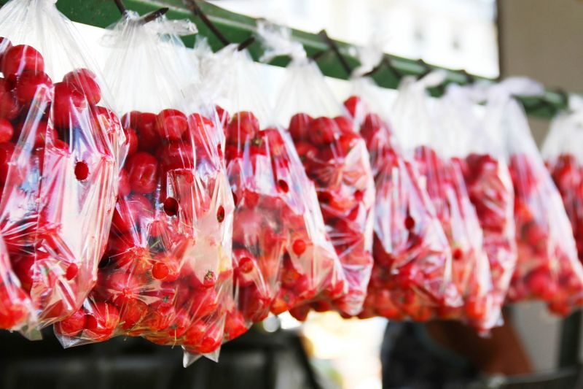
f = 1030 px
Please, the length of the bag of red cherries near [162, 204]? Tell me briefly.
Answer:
About 0.26 m, I think.
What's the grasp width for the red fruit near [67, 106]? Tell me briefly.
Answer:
About 0.03 m across.
